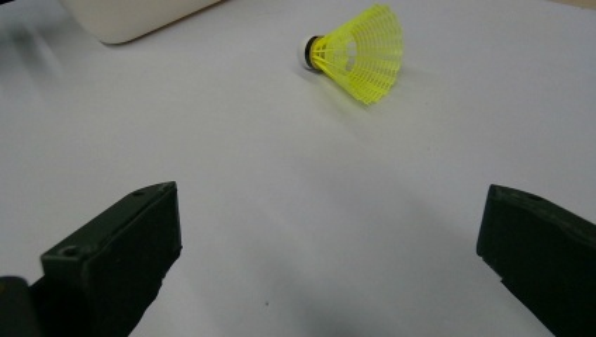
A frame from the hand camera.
Is the surface at (461,239) at less than 89 millimetres from the camera? Answer: No
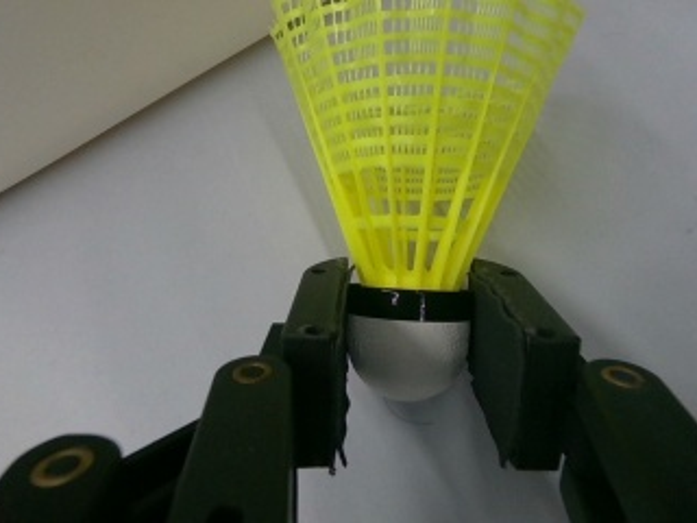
Is the surface at (421,491) at less than 60 millimetres from the camera? Answer: No
